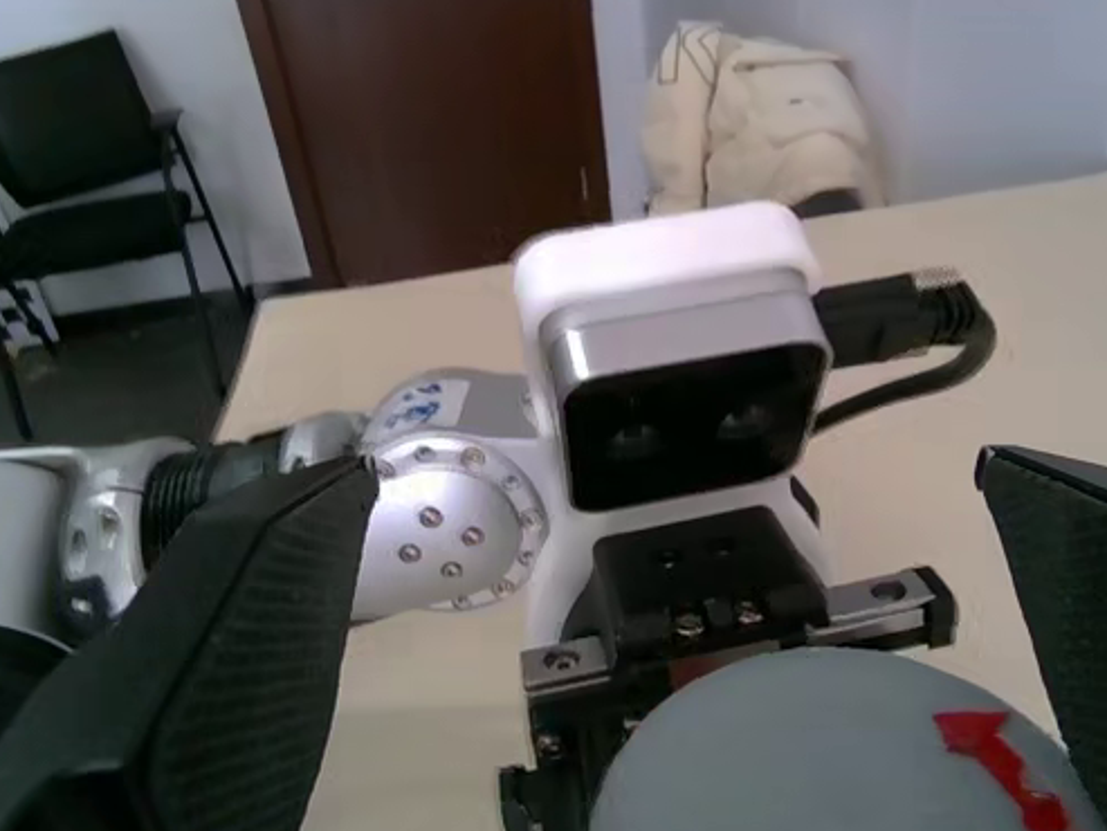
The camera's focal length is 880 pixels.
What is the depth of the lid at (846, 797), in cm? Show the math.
Actual size ≈ 4.7 cm
Endpoints: (598, 797), (1087, 797)
Size in the image = 1087 - 598 = 489 px
Depth = focal length × actual size / size in the image = 880 × 4.7 / 489 = 8.5 cm
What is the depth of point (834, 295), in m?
0.159
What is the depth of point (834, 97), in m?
1.209
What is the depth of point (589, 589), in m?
0.179
